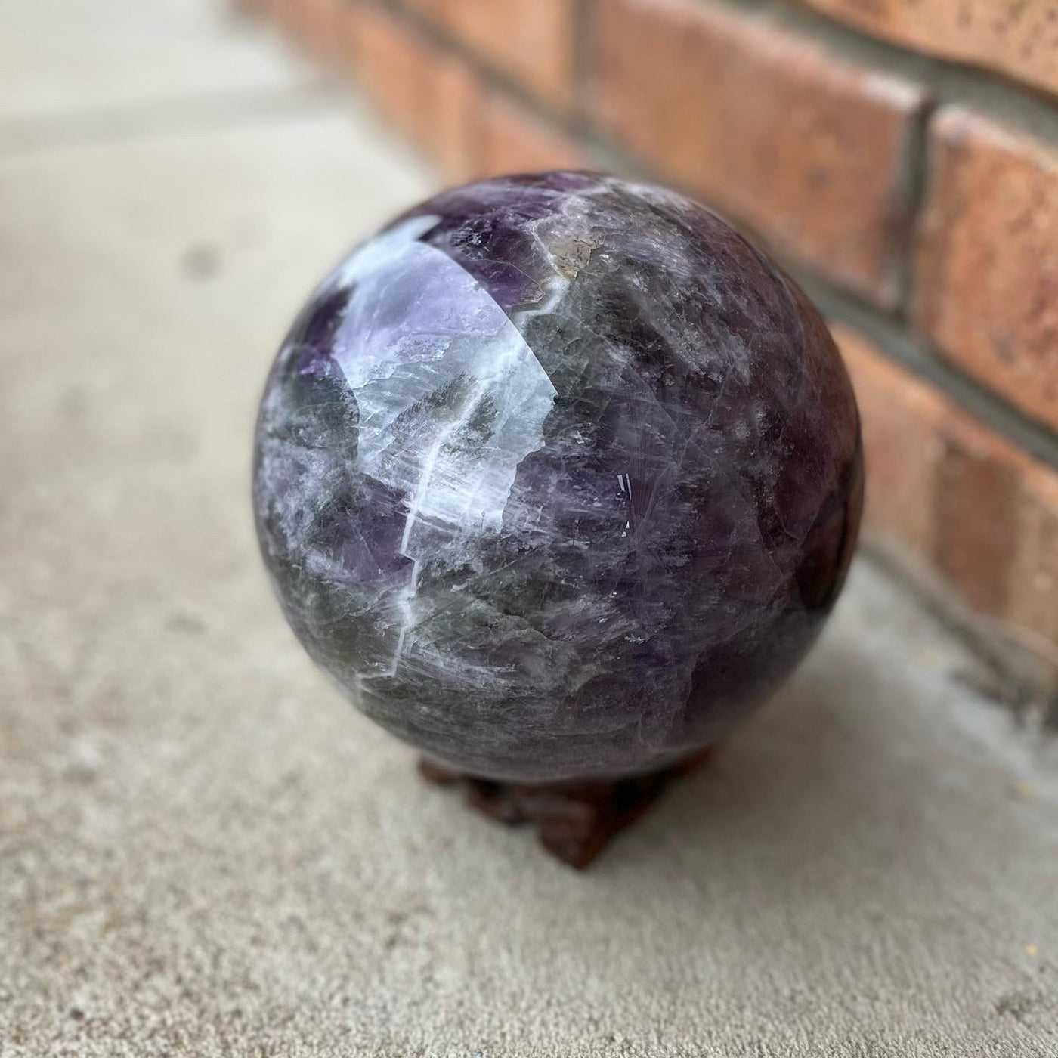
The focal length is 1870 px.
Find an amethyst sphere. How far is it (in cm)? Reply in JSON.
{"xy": [558, 476], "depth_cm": 48.9}
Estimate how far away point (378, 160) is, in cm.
113.6
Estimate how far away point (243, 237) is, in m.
1.023
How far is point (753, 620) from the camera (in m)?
0.511
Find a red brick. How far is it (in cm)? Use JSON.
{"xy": [524, 140], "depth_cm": 93.7}
